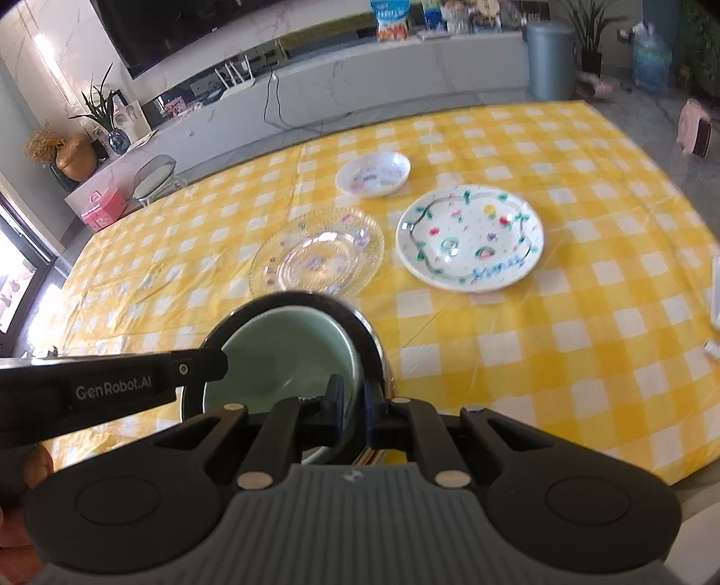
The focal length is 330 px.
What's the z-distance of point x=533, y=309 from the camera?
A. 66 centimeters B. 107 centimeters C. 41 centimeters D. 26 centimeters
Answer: D
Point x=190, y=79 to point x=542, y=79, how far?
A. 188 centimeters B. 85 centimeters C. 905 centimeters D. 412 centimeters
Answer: A
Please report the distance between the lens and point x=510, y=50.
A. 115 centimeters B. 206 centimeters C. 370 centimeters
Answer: A
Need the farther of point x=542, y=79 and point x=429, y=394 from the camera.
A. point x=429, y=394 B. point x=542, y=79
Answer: B
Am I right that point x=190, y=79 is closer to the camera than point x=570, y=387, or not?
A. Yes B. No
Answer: B
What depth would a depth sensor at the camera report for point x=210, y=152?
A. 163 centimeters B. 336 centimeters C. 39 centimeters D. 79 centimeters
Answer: A
